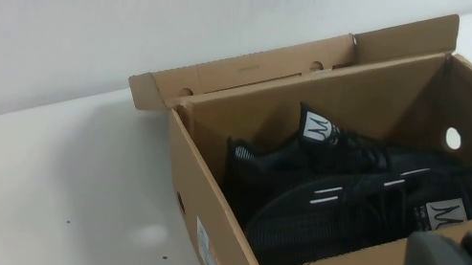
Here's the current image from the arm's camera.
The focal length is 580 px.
The white logo label @ 446,212: how wide?
Answer: 1.8 cm
Along its longest axis, how long is the white logo label @ 446,212?
(A) 9.2 cm (B) 1.4 cm (C) 2.6 cm (D) 4.9 cm
Answer: C
What depth does the camera see the white logo label @ 446,212 at?
(A) 81.6 cm (B) 45.4 cm (C) 25.3 cm (D) 146.5 cm
Answer: B
Report the point-to-point distance between the white logo label @ 446,212 and the shoe box @ 393,85.
(A) 19.5 cm (B) 9.0 cm
Answer: A
